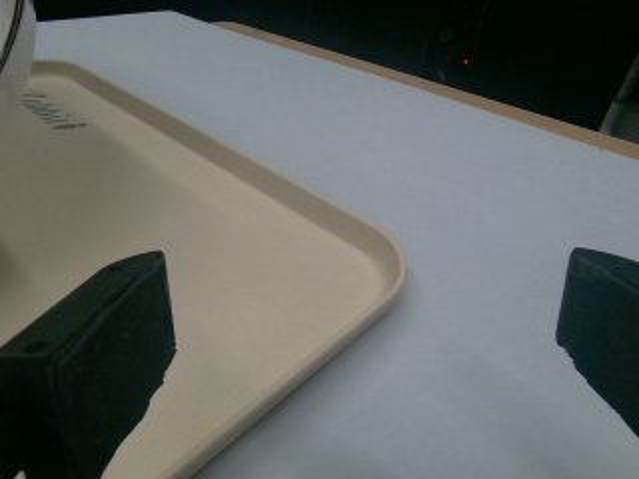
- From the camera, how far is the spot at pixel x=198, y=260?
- ~19.4 centimeters
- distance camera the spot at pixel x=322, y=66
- ~45.4 centimeters
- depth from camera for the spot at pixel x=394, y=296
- ~17.3 centimeters
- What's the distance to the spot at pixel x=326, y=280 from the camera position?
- ~19.0 centimeters
